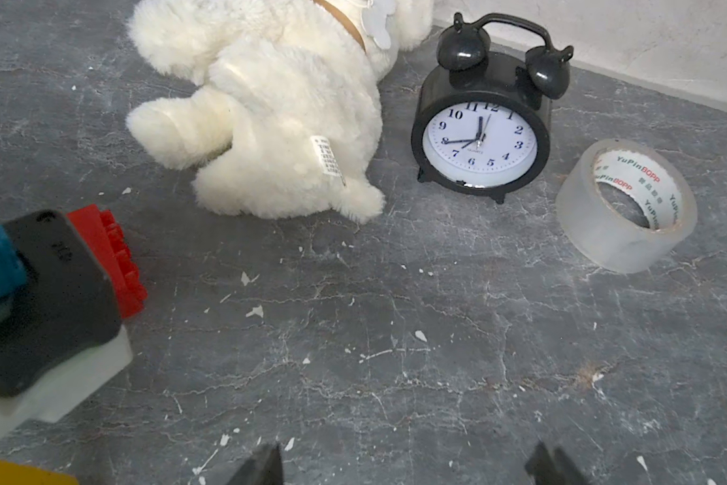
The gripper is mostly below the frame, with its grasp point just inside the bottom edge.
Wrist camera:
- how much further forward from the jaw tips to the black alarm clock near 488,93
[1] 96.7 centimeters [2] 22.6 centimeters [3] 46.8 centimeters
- 2
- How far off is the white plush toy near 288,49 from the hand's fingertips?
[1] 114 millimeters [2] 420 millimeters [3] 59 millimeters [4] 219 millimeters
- 4
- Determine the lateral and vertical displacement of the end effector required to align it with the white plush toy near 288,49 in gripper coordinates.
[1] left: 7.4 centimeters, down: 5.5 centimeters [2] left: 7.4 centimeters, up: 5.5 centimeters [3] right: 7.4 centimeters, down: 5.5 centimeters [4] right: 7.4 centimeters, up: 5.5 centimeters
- 2
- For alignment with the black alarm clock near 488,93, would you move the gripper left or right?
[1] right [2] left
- 1
